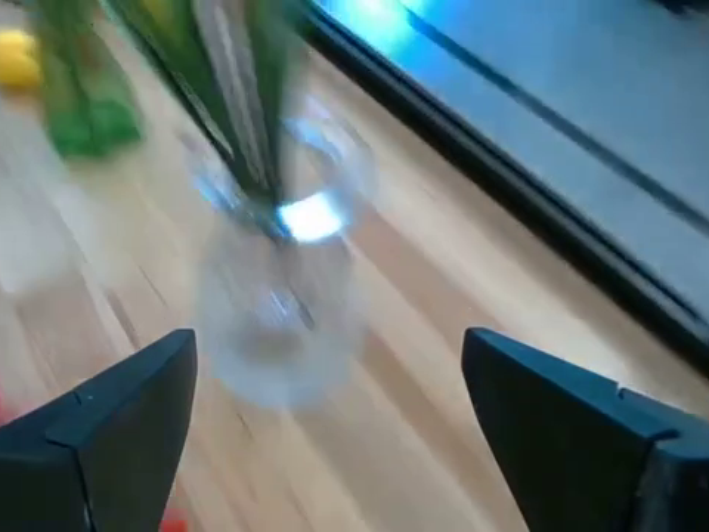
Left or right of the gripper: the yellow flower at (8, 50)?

left

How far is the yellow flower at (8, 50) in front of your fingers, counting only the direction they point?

26.4 centimeters

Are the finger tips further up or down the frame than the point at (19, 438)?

up

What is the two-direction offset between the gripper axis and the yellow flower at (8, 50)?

left: 20.7 centimeters and up: 8.1 centimeters

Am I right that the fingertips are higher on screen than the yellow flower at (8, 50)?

no

